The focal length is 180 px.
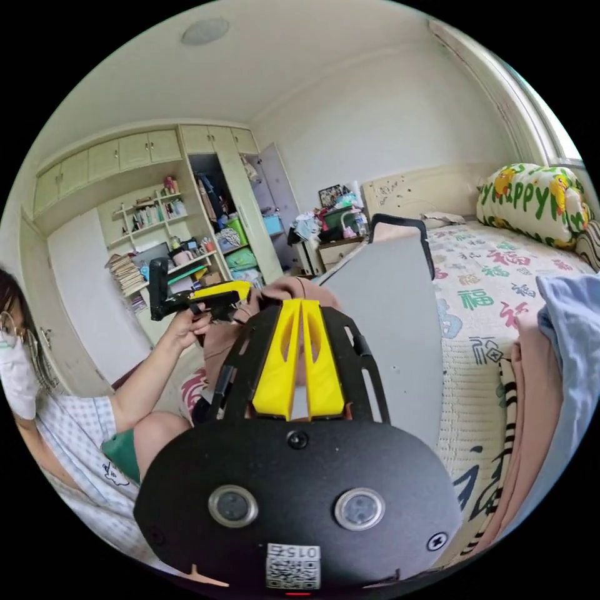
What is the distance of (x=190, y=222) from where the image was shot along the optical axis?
7.128ft

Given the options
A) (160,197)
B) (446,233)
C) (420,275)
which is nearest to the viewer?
(420,275)

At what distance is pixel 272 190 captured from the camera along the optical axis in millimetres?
2767

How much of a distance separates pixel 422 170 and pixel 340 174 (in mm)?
1120

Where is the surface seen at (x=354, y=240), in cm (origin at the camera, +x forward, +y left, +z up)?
(186.2, -63.6, 69.8)

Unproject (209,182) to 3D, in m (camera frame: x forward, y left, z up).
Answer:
(1.988, 1.268, 1.709)

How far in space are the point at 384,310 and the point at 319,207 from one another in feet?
8.399

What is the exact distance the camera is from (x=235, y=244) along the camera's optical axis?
237.8cm

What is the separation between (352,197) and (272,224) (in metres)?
1.491

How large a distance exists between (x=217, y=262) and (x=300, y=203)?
1624 millimetres

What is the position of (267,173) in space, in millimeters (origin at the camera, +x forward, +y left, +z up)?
(2643, 542, 2312)

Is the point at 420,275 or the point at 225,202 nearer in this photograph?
the point at 420,275

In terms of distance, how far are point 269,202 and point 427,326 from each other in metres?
3.313

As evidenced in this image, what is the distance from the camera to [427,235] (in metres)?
1.177

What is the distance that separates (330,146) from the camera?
1.930m

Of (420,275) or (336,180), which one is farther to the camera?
(336,180)

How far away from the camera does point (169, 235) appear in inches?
79.78

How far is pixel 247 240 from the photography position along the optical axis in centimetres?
247.9

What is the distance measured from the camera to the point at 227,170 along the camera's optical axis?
2048 mm

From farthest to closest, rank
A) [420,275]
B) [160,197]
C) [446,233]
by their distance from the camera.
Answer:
[160,197] → [446,233] → [420,275]

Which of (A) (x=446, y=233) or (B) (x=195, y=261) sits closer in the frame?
(A) (x=446, y=233)

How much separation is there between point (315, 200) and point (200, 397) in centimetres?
284.5

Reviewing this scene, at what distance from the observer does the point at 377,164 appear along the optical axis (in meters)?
1.743
